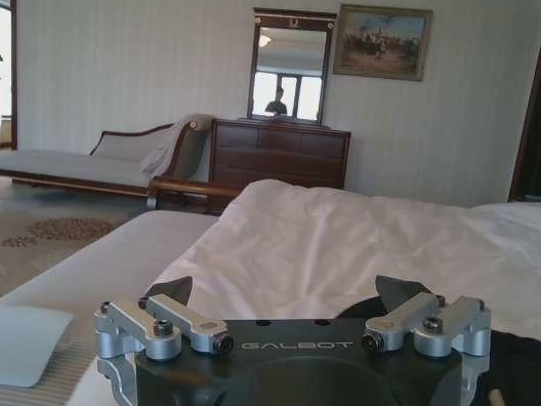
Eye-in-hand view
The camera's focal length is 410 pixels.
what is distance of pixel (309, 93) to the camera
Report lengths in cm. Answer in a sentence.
The z-distance from the camera to pixel (309, 93) is 369 centimetres.
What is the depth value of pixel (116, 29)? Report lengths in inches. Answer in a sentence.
Pixel (116, 29) sits 147 inches from the camera.
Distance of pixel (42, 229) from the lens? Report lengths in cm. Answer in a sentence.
Pixel (42, 229) has a depth from the camera of 280 centimetres.
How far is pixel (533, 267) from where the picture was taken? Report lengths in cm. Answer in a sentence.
In camera coordinates, pixel (533, 267) has a depth of 103 centimetres.
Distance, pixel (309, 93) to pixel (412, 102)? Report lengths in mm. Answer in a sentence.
As the crow flies, pixel (309, 93) to pixel (412, 102) is 926 millimetres.
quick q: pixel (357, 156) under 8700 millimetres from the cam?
yes
